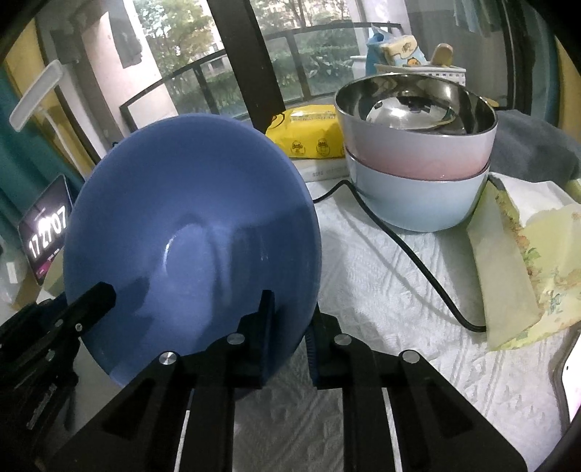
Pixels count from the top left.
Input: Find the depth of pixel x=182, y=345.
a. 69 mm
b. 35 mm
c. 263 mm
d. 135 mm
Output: d.
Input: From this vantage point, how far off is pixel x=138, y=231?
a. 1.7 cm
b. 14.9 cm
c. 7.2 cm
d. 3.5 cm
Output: b.
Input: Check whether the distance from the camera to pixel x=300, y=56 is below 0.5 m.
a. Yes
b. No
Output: b.
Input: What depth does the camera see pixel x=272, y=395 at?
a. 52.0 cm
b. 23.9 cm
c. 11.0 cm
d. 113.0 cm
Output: c.
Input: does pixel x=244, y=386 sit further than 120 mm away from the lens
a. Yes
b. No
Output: b.
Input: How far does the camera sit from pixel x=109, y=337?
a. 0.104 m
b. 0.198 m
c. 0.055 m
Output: a.
